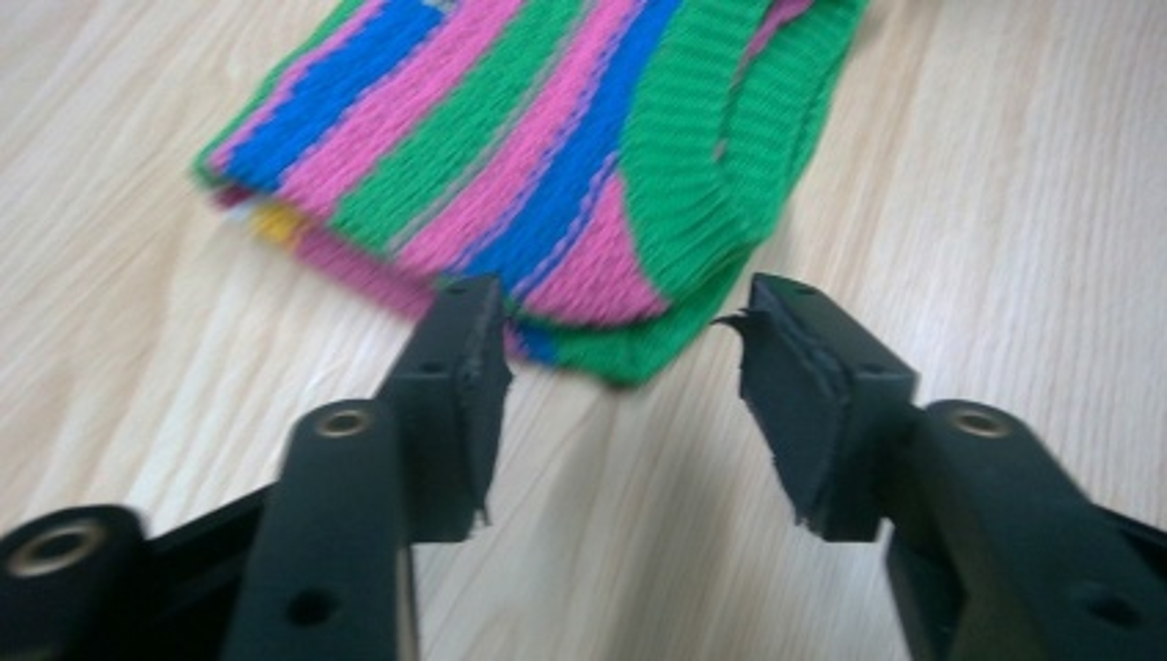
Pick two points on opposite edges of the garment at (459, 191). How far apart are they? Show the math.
Physical span ≈ 15.1 cm
Opposite edges: (218, 191), (788, 191)
Apparent span = 788 - 218 = 570 px
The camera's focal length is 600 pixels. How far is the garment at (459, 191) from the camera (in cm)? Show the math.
Distance from the camera = focal length × physical span / apparent span = 600 × 15.1 / 570 = 15.9 cm
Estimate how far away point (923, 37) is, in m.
0.171
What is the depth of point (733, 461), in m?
0.128
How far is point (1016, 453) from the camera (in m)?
0.064
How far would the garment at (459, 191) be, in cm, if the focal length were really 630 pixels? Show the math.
Distance from the camera = focal length × physical span / apparent span = 630 × 15.1 / 570 = 16.7 cm
